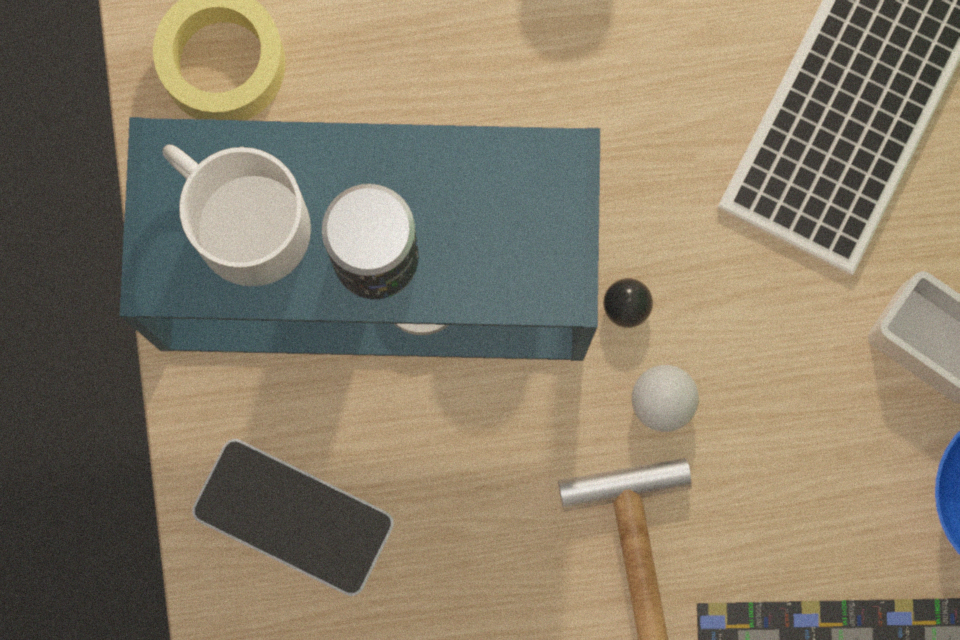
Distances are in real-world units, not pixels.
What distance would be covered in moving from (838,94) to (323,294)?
51.7 centimetres

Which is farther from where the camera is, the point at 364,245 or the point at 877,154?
the point at 877,154

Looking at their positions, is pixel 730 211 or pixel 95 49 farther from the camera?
pixel 95 49

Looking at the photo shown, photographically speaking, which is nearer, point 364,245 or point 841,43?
point 364,245

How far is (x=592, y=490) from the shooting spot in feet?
5.876

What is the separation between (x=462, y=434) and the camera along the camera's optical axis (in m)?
1.824

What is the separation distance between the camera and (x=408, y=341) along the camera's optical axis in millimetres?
1824

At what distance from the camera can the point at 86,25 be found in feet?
8.826

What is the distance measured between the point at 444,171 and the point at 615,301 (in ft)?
0.774

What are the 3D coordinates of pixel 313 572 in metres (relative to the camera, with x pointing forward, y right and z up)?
(1.799, -0.141, -0.213)

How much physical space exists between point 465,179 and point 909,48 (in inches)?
18.13

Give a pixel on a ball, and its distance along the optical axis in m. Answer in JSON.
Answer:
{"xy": [628, 302], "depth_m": 1.797}

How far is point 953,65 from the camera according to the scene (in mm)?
1857

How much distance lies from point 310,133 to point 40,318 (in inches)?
42.71

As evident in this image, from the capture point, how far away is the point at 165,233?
1.633 m

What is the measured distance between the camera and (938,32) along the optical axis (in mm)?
1861

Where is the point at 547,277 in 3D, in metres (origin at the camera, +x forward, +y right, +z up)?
(1.629, 0.052, 0.033)

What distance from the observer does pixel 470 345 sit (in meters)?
1.824
